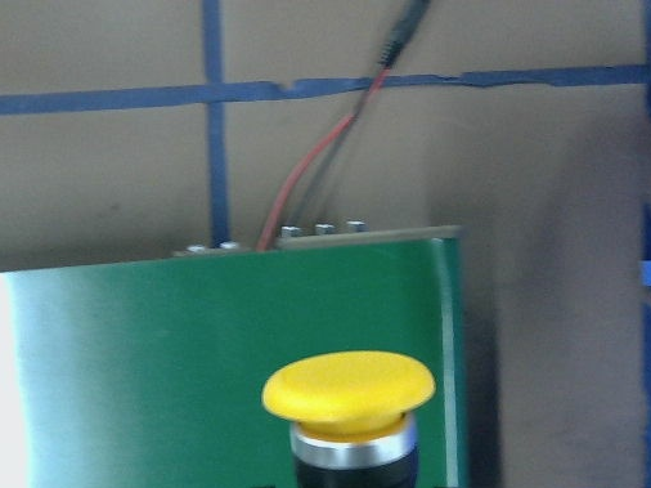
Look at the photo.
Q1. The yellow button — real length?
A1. 4.3 cm.

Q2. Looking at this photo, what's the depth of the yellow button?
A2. 14.4 cm.

